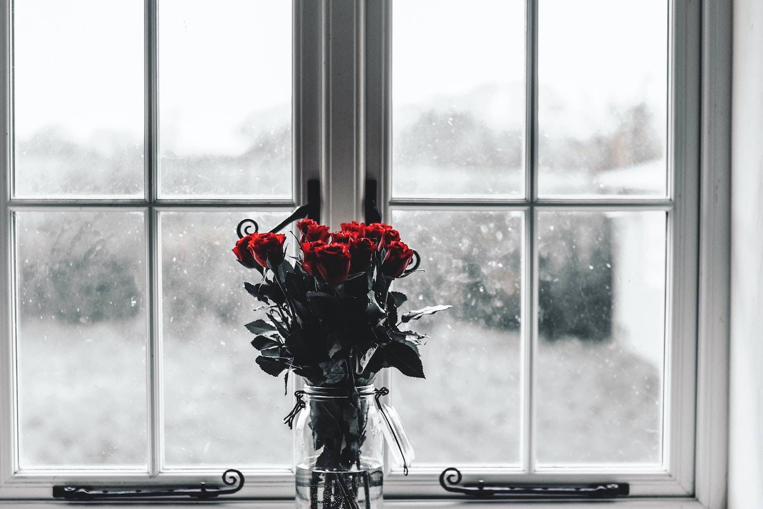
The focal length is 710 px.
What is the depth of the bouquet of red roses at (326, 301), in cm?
104.9
